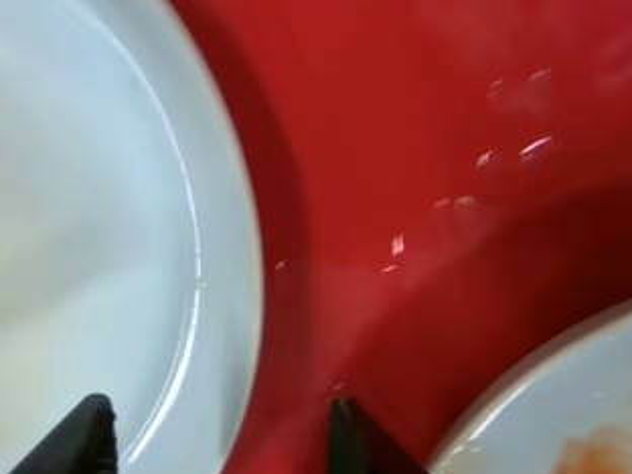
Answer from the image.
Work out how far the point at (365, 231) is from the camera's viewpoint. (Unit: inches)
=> 5.8 inches
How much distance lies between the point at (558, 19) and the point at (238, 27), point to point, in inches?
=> 2.6 inches
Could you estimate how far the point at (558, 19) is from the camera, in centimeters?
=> 13.8 centimeters
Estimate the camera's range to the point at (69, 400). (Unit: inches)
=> 5.8 inches
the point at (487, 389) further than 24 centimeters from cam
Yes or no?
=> No
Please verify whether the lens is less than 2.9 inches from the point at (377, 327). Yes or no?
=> No
